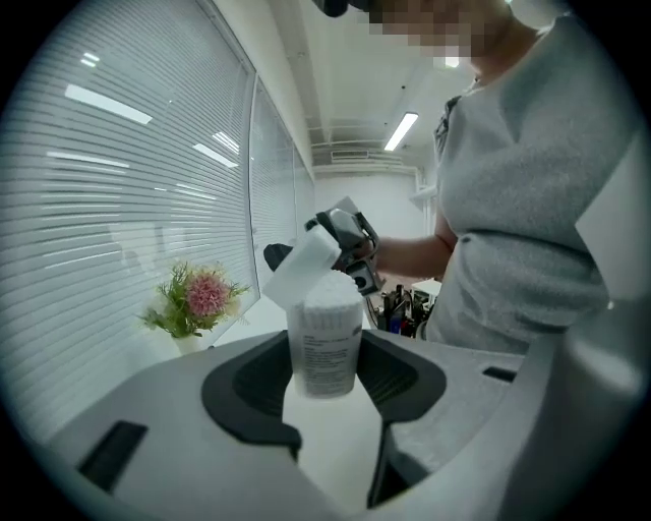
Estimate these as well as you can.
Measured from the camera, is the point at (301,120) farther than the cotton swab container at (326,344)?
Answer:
Yes.
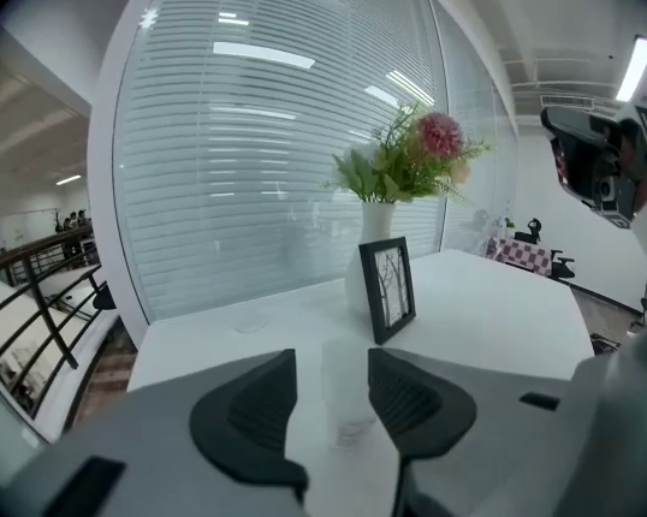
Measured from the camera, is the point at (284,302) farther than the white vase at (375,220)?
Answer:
Yes.
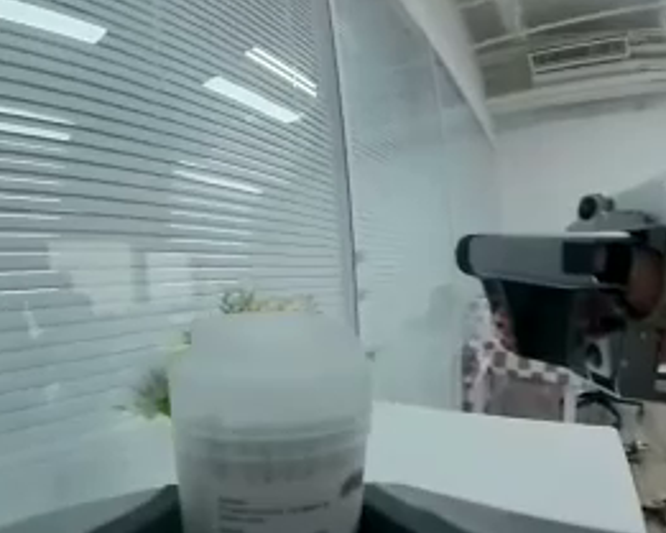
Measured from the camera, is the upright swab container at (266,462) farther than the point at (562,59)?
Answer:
No.
